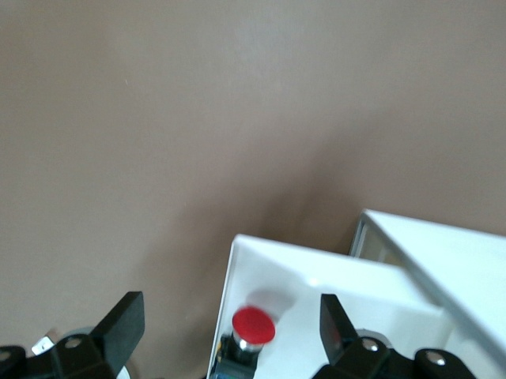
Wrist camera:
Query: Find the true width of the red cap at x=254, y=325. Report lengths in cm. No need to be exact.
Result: That'd be about 3 cm.
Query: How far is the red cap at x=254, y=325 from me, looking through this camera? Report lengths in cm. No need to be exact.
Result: It's roughly 26 cm from the lens.
